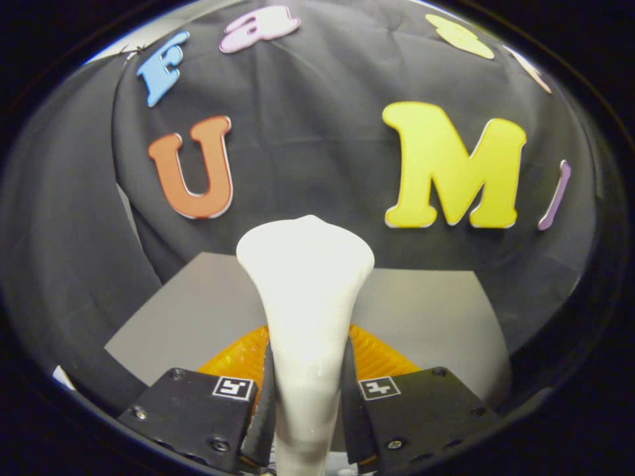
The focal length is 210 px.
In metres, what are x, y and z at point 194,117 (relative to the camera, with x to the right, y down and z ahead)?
(-0.305, -0.350, 0.380)

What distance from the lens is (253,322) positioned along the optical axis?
8.35 inches

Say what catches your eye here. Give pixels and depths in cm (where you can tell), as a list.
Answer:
- table (180,317): 21.0 cm
- orange ribbed cloth (376,354): 9.5 cm
- white garment steamer (306,297)
- grey bench (439,311): 20.6 cm

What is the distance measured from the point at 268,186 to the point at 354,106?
0.869ft

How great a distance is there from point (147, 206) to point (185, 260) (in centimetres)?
23.8

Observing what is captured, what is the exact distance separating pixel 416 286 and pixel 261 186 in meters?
0.38

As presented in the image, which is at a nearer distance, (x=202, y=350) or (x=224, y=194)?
(x=202, y=350)

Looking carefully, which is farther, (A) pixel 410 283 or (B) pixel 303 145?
(B) pixel 303 145

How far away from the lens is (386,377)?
68 mm

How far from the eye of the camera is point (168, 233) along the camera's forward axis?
53.9 centimetres

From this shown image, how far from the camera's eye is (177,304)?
231 millimetres

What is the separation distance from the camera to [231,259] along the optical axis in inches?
13.57

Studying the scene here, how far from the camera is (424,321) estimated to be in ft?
0.65

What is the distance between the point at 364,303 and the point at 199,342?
19.7 centimetres

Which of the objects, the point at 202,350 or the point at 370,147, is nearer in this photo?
the point at 202,350

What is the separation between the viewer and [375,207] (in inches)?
16.52

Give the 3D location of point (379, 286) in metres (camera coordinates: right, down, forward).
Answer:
(0.081, 0.072, 0.263)

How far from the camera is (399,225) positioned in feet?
1.38
